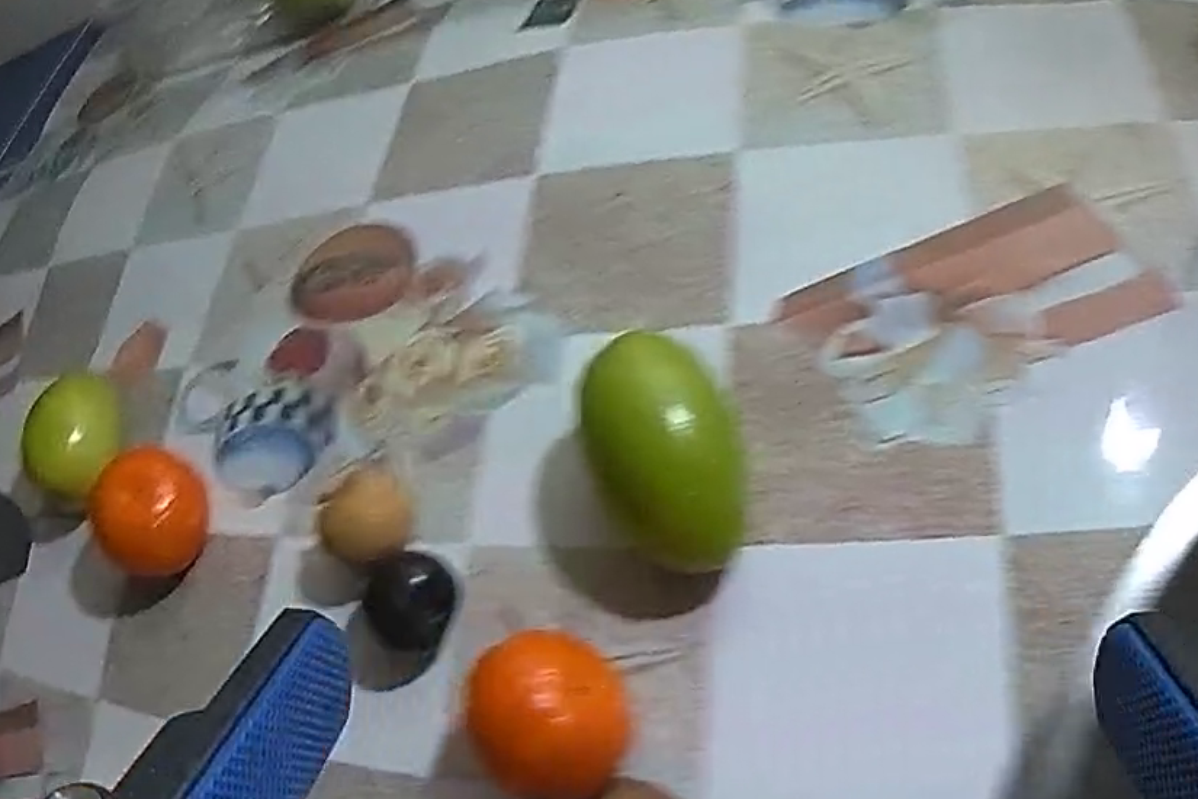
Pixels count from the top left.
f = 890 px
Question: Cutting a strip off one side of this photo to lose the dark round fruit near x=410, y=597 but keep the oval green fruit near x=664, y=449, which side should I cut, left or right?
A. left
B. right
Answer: A

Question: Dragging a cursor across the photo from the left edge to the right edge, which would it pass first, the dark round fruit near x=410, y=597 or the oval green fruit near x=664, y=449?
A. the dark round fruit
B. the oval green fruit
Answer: A

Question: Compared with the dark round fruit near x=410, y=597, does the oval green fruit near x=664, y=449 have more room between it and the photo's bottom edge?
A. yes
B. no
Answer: A

